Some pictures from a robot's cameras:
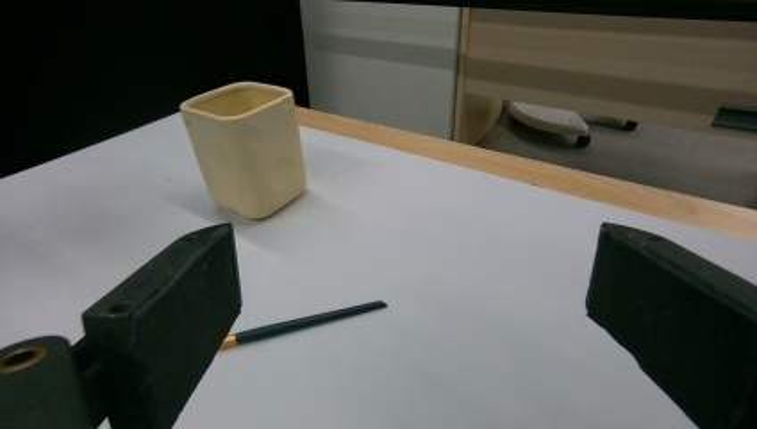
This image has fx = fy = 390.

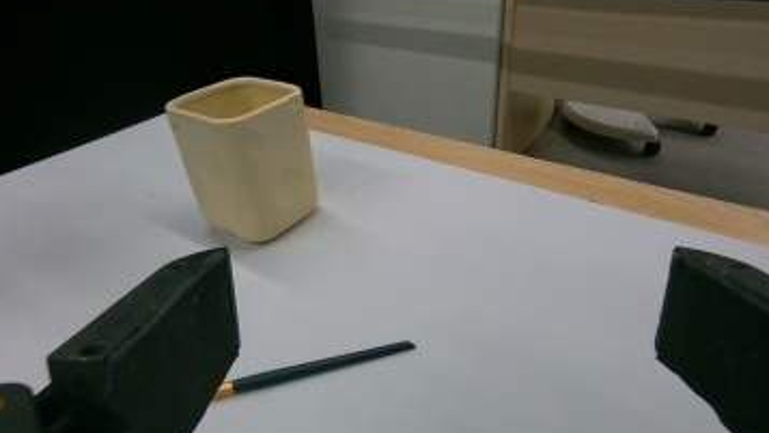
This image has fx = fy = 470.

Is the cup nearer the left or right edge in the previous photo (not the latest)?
left
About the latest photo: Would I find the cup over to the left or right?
left
